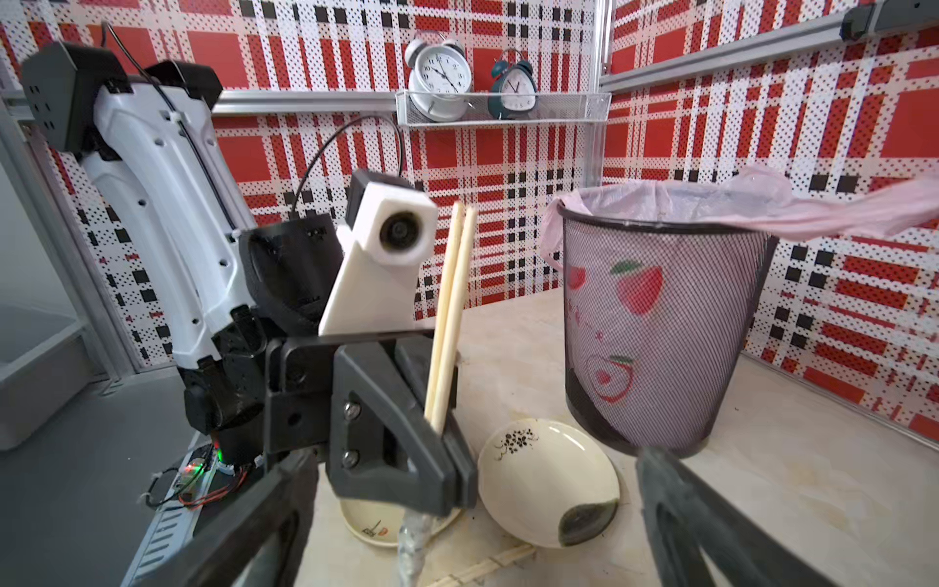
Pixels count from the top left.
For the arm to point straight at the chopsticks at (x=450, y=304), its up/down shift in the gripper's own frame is 32 millimetres up.
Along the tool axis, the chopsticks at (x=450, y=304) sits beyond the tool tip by 37 millimetres.
